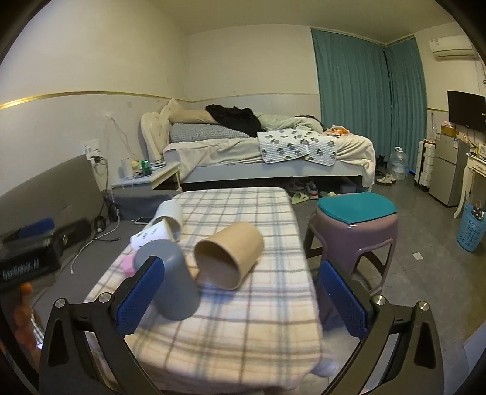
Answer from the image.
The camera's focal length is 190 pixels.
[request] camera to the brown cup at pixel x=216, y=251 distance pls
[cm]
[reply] 30.5 cm
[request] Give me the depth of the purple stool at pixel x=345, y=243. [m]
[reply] 0.477 m
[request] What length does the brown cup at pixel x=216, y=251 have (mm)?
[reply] 112 mm
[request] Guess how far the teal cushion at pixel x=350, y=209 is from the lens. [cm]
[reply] 53.3 cm
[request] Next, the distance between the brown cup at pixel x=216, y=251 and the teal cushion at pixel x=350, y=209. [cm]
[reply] 45.6 cm
